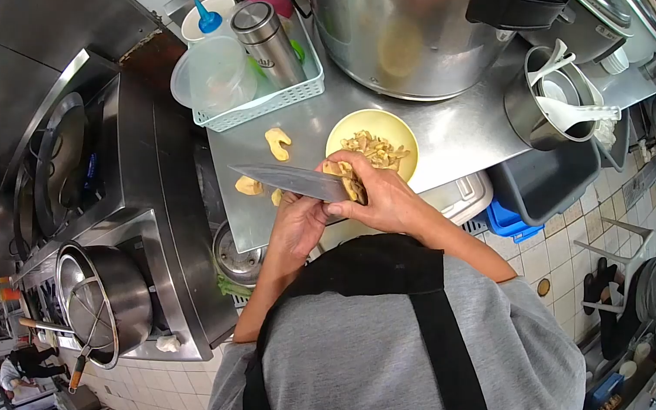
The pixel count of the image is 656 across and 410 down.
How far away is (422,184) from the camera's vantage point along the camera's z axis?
1.551 feet

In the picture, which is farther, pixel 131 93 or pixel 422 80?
pixel 131 93

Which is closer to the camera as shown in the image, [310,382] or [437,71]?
[310,382]

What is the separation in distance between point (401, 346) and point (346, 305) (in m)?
0.070

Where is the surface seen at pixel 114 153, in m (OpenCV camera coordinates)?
(-0.523, -0.125, 0.490)

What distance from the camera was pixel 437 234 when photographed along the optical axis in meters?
0.320

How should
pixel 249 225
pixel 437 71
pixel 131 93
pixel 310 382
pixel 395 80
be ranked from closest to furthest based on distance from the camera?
pixel 310 382, pixel 437 71, pixel 395 80, pixel 249 225, pixel 131 93

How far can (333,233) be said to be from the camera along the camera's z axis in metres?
0.646

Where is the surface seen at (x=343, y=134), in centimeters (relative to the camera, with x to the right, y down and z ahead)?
(2.8, -12.4, 46.1)

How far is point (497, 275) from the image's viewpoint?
30.2 cm

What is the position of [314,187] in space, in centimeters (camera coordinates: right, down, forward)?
(-1.6, -2.1, 30.8)

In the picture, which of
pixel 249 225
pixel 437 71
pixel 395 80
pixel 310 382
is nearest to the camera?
pixel 310 382

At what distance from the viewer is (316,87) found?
454mm

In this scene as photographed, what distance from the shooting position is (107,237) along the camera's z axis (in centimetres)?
57.8

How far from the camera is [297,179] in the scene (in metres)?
0.300

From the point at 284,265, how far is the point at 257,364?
0.479 feet

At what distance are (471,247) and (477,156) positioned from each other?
21.2 centimetres

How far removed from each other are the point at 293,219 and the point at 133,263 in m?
0.548

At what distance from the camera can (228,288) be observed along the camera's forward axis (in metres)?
0.775

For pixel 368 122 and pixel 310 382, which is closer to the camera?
pixel 310 382

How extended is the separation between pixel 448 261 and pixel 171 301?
2.122ft

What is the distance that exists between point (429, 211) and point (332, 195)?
0.415ft

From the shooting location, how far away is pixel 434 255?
10.17 inches
